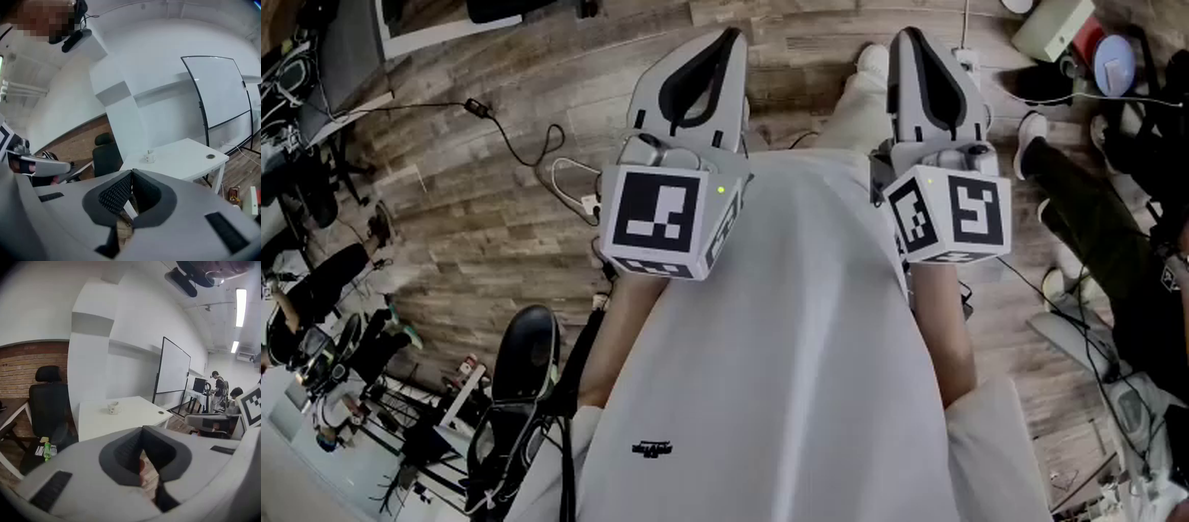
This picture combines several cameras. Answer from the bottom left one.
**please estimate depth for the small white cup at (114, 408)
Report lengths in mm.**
593

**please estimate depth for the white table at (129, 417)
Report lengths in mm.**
602

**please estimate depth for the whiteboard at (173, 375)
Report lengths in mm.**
1248

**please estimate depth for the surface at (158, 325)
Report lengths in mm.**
992

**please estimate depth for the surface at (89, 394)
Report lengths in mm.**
784

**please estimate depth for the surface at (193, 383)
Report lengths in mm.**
2497

